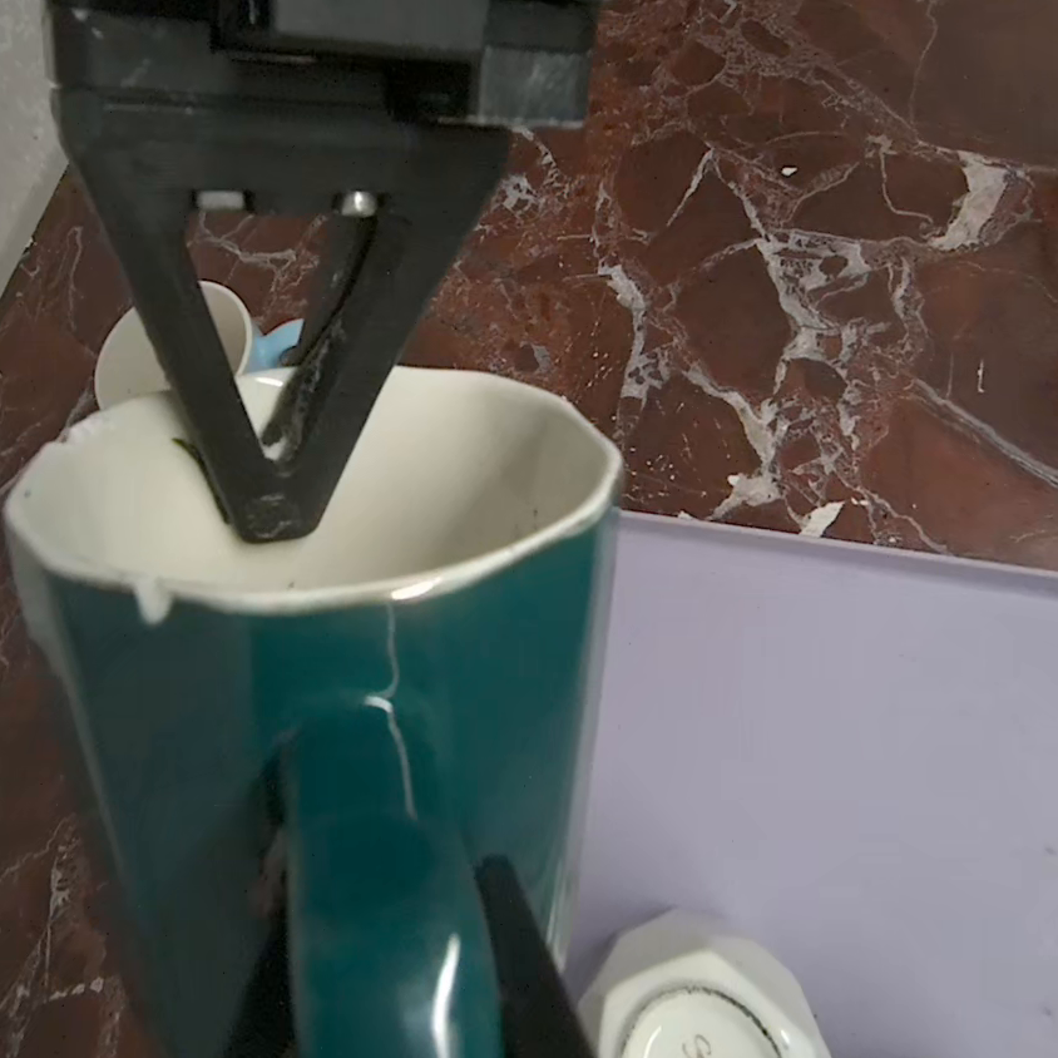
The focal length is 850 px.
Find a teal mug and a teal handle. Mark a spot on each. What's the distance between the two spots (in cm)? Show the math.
Teal mug: pixel (330, 697), depth ≈ 9.0 cm
Teal handle: pixel (396, 995), depth ≈ 6.3 cm
Gap across the image ≈ 1.5 cm
Depth gap = 9.0 − 6.3 = 2.7 cm
Total distance = √(gap across the image² + depth gap²) = √(1.5² + 2.7²) = 3.1 cm
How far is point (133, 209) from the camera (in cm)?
11.7
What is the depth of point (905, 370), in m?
0.418
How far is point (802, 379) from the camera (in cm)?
42.9
